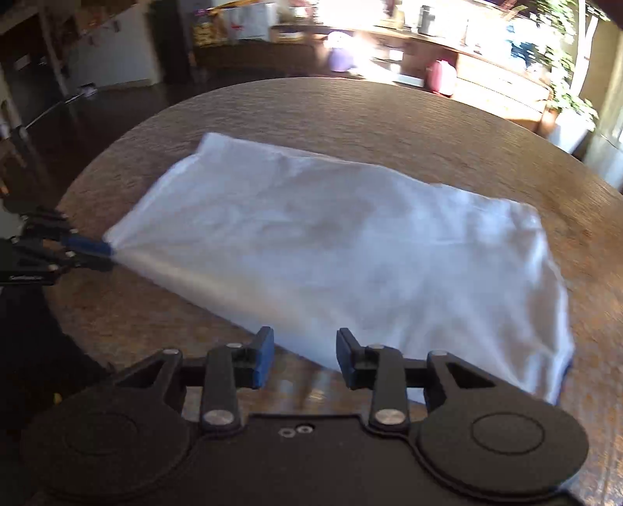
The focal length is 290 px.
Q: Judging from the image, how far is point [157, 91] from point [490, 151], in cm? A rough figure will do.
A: My estimate is 280 cm.
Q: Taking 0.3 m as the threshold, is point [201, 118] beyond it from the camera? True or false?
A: true
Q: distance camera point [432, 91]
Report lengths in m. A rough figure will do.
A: It's 1.32 m away.
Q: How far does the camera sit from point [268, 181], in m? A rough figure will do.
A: Roughly 0.31 m from the viewpoint.
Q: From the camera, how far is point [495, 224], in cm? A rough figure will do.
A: I'd estimate 23 cm.
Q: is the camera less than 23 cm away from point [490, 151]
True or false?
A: false
